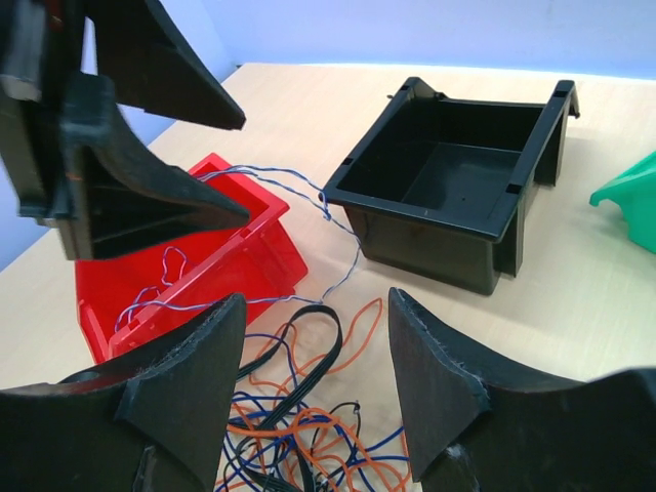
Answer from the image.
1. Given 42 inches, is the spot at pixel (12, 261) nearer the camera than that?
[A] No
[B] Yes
[B] Yes
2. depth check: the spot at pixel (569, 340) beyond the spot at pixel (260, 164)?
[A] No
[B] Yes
[A] No
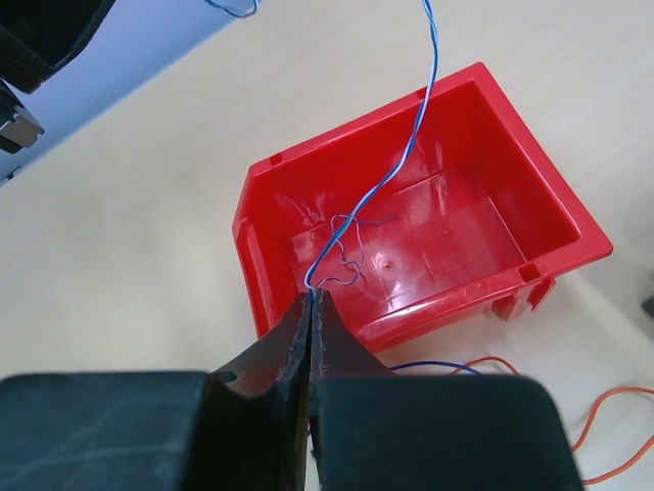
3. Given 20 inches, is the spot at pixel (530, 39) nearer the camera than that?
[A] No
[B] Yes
[B] Yes
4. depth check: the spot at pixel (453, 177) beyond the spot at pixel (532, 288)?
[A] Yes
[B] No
[A] Yes
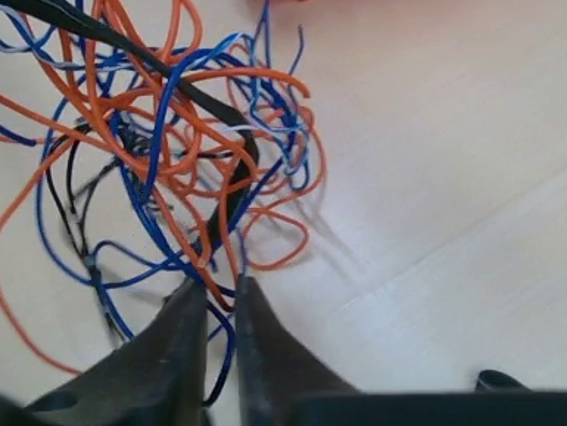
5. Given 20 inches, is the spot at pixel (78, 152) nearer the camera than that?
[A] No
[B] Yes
[B] Yes
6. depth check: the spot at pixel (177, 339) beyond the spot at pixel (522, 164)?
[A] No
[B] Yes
[A] No
